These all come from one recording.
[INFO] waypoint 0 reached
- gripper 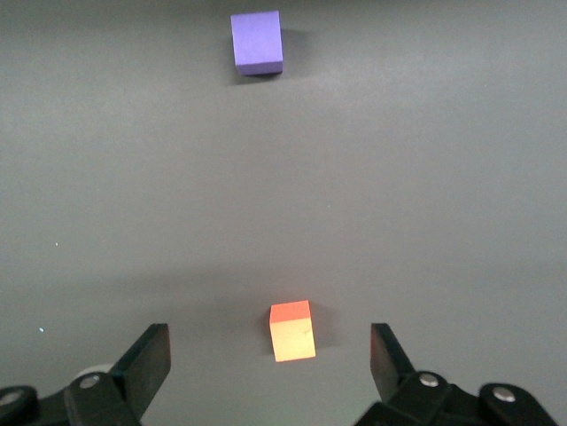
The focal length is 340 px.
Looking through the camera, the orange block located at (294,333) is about 50.1 cm away.
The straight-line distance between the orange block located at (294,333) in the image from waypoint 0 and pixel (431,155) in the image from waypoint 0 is 33.5 cm.
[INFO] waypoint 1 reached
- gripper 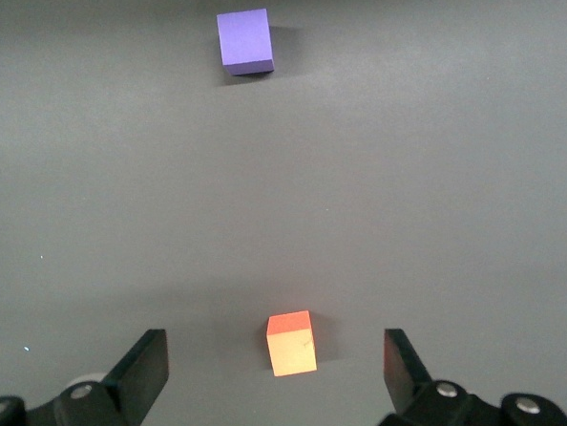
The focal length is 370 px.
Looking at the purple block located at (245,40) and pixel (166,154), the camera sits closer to the purple block located at (245,40).
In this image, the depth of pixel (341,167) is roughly 52.6 cm.
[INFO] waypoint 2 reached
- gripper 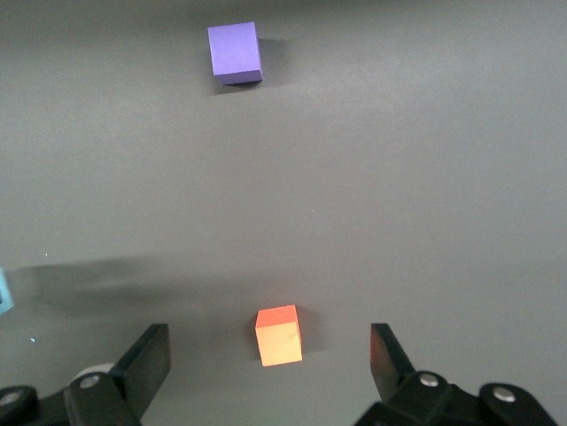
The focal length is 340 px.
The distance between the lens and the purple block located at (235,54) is 44.8 cm.
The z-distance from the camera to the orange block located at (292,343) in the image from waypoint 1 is 50.6 cm.
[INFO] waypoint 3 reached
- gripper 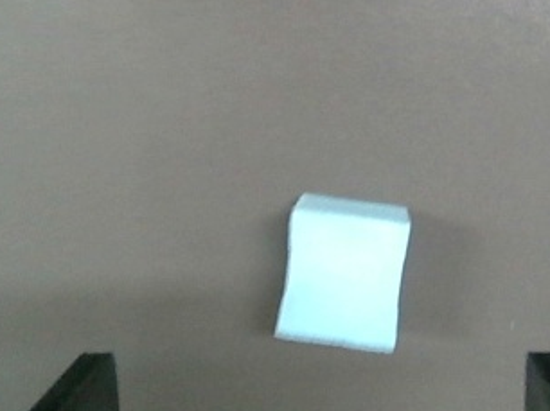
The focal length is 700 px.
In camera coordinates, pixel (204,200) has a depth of 40.4 cm.
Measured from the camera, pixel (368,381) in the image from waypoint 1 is 57.4 cm away.
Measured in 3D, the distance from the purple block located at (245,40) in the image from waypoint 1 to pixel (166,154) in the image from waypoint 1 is 19.2 cm.
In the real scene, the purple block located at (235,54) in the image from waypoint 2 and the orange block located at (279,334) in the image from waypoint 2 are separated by 39.6 cm, point to point.
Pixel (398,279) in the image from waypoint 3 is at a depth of 36.2 cm.
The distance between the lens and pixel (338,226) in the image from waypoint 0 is 53.3 cm.
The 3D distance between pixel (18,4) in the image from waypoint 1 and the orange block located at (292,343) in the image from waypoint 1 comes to 59.4 cm.
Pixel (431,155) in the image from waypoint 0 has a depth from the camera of 51.4 cm.
